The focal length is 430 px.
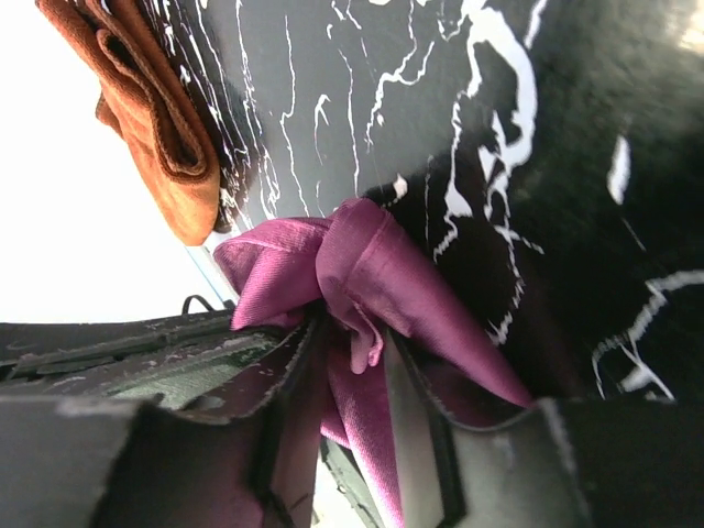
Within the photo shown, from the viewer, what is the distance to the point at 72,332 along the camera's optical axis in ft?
0.37

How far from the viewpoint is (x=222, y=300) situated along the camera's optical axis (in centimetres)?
56.5

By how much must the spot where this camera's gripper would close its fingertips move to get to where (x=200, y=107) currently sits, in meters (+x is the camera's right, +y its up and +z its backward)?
(-0.085, 0.109, -0.089)

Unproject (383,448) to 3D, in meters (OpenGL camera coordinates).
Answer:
(0.008, -0.055, -0.132)

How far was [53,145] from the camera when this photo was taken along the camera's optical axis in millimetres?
475

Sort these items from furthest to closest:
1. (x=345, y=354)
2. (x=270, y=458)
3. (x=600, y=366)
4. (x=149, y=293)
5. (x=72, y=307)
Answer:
1. (x=149, y=293)
2. (x=72, y=307)
3. (x=345, y=354)
4. (x=600, y=366)
5. (x=270, y=458)

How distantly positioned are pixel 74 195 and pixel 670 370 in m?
0.61

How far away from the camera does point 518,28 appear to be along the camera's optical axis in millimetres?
70

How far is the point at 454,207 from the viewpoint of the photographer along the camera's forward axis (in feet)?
0.34

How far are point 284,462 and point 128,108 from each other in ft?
0.84

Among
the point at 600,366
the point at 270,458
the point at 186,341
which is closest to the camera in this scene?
the point at 270,458

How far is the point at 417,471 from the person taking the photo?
0.233ft

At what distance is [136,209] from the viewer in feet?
1.92

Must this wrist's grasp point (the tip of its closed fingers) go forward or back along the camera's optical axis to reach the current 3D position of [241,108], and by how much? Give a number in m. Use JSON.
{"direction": "forward", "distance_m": 0.040}

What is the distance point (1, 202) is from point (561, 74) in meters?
0.60

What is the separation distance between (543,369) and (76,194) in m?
0.58

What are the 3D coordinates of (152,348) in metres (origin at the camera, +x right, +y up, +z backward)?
(-0.054, -0.021, -0.112)

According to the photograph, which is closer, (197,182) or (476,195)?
(476,195)

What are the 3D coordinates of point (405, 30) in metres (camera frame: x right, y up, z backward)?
(0.010, 0.050, -0.091)

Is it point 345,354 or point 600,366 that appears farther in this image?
point 345,354

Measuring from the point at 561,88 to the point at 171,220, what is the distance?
0.36 metres

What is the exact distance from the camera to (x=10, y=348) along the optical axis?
10.9cm

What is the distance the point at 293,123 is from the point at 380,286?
0.08 metres

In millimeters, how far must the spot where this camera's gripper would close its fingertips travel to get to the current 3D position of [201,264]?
469

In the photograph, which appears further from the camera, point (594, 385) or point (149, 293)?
point (149, 293)

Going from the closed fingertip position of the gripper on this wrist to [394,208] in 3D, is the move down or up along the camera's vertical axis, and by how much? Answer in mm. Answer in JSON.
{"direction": "up", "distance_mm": 37}

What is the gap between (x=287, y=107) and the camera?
152mm
